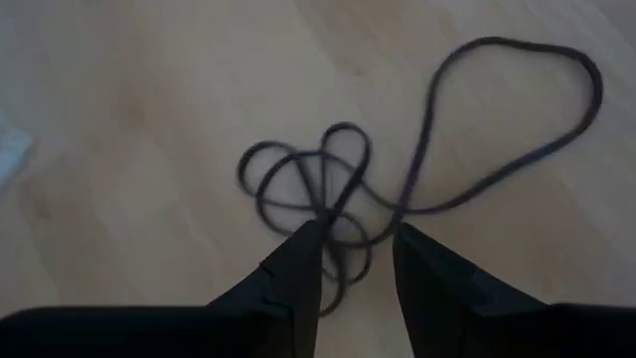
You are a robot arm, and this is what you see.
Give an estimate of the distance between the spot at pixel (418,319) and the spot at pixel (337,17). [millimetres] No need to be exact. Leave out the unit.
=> 120
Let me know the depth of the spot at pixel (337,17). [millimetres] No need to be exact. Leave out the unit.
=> 146
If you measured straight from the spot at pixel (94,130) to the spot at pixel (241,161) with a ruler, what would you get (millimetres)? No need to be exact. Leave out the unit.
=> 83
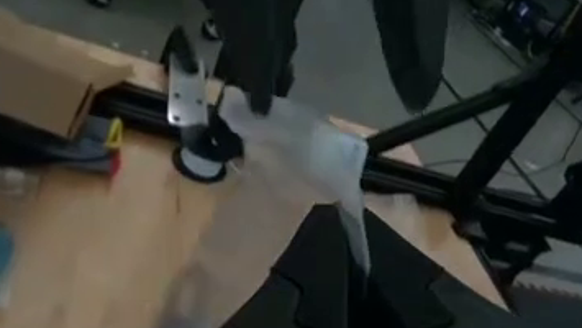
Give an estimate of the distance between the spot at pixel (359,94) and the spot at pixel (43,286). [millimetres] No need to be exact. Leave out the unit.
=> 2841
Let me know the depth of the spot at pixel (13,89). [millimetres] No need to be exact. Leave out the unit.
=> 438
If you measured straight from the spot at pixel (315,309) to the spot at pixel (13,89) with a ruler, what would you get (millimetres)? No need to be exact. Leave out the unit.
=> 447
